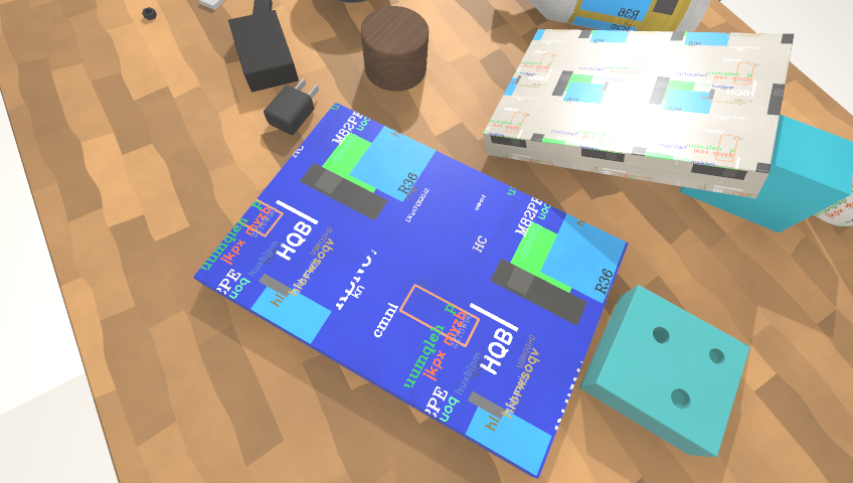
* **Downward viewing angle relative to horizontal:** 66°
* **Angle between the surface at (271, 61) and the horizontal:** 1°
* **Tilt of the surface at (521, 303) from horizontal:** 0°
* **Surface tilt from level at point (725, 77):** 22°
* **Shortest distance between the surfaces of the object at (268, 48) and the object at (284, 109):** 1.0 centimetres
